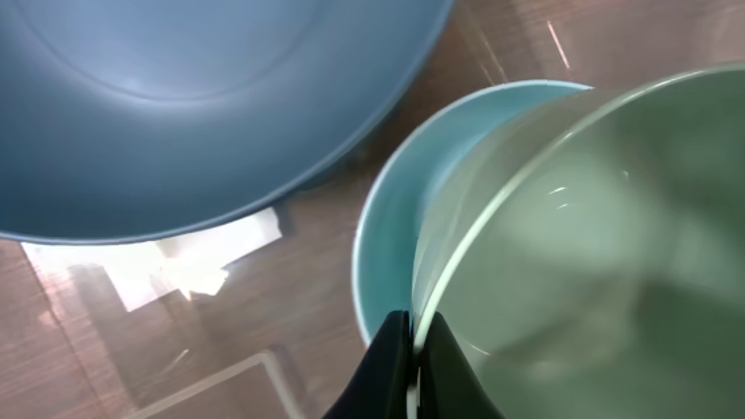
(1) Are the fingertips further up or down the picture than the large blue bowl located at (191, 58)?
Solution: down
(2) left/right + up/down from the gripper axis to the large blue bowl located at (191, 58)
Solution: 8.4 centimeters left / 4.2 centimeters up
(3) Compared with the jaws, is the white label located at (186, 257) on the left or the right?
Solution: left
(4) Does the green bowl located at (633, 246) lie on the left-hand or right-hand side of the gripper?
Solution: right
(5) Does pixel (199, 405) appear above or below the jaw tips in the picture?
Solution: below
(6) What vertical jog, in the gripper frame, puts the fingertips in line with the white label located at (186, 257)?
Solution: 3.7 centimeters down
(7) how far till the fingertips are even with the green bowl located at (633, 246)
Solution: around 4.9 centimeters
